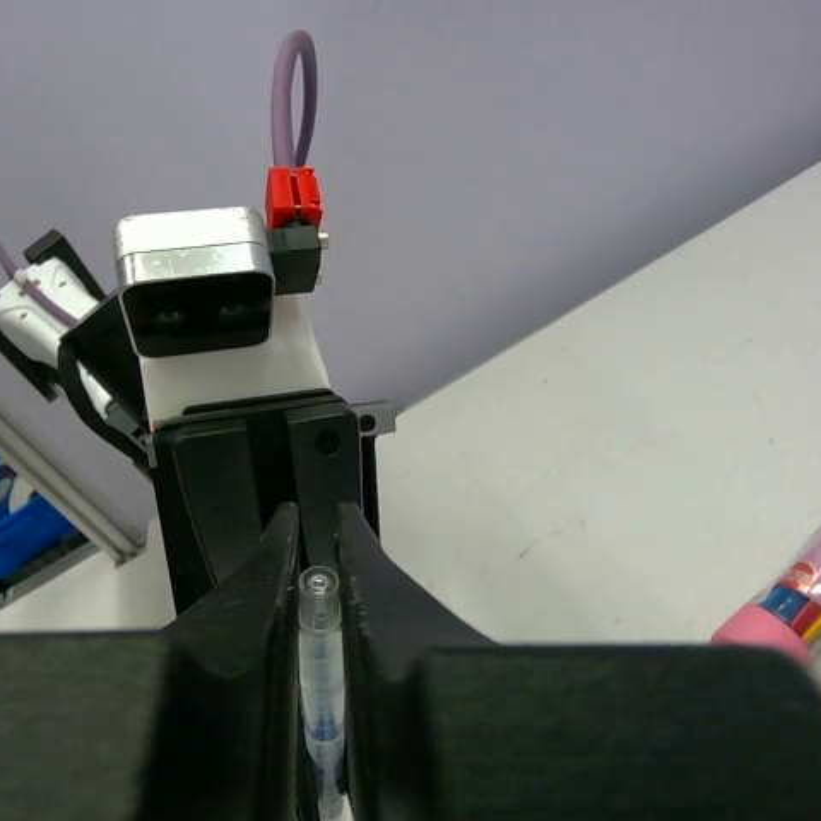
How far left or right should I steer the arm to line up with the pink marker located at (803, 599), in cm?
27.9 centimetres right

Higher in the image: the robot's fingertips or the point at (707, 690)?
the robot's fingertips

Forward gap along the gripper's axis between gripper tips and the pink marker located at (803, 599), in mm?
about 87 millimetres

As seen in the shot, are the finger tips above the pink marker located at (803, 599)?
yes

